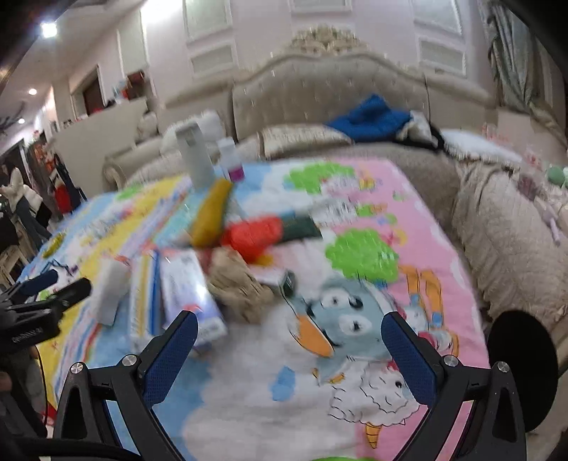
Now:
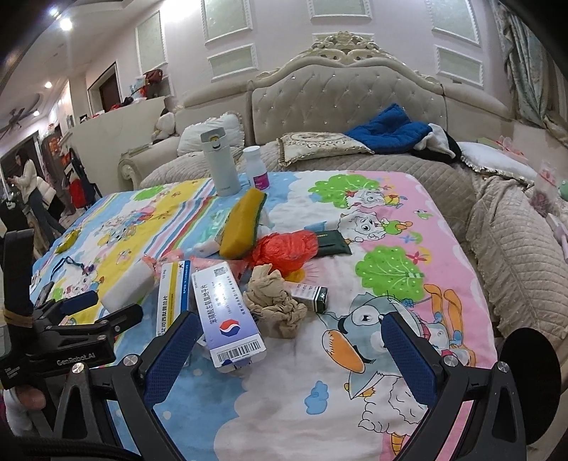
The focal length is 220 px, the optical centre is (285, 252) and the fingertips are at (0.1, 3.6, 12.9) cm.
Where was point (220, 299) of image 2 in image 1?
[186, 287]
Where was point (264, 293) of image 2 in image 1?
[227, 278]
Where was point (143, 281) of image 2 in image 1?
[120, 277]
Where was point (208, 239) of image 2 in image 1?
[181, 231]
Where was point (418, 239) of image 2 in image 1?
[392, 220]
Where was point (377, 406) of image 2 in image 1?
[347, 393]
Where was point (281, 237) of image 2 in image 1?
[248, 224]
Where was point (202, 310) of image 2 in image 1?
[168, 297]
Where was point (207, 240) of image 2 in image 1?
[180, 233]
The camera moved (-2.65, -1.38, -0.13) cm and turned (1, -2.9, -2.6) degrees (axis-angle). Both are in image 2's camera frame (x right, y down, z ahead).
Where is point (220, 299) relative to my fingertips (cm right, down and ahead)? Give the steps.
Same point in image 1: (186, 287)
Lens distortion: too large to triangulate
Estimated depth ~ 20.5 cm
Right of the camera ~ -6.4 cm
Down from the camera ~ 4.7 cm
From the fingertips = (right, down, depth) - fingertips = (-6.4, 4.7, 20.5) - (0.1, 3.6, 12.9) = (-6.5, 1.1, 7.6) cm
If I closed now, would that point be between the fingertips? no
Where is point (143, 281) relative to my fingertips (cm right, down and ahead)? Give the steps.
Same point in image 1: (120, 277)
Lens distortion: too large to triangulate
Estimated depth ~ 24.6 cm
Right of the camera ~ -18.9 cm
Down from the camera ~ 3.9 cm
From the fingertips = (right, down, depth) - fingertips = (-18.9, 3.9, 24.6) - (0.1, 3.6, 12.9) = (-19.0, 0.3, 11.7) cm
If I closed now, would that point be between the fingertips? no
